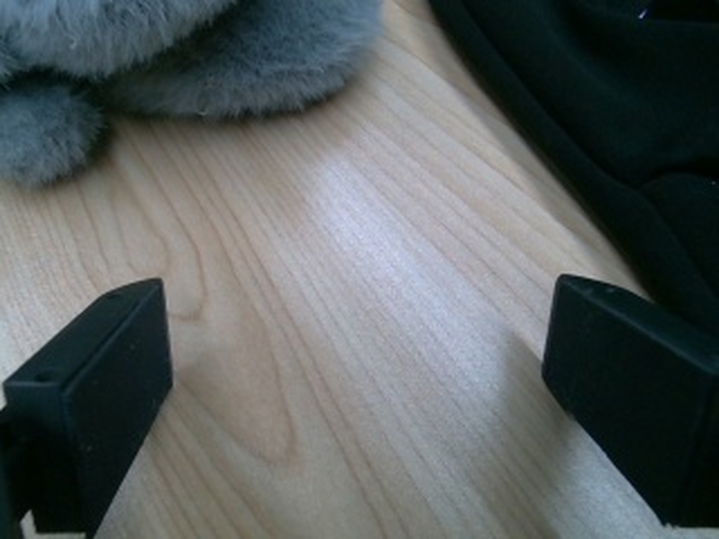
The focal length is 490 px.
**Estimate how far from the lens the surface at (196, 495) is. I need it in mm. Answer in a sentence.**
Seen from the camera, the surface at (196, 495) lies at a depth of 88 mm.

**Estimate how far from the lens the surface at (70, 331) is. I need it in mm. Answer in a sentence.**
Seen from the camera, the surface at (70, 331) lies at a depth of 64 mm.

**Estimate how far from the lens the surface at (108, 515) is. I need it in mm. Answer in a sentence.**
Seen from the camera, the surface at (108, 515) lies at a depth of 85 mm.

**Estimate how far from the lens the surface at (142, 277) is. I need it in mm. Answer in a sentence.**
Seen from the camera, the surface at (142, 277) lies at a depth of 109 mm.

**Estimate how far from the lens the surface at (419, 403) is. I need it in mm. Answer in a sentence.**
Seen from the camera, the surface at (419, 403) lies at a depth of 101 mm.

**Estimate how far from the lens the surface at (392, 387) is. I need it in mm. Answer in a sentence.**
Seen from the camera, the surface at (392, 387) lies at a depth of 102 mm.

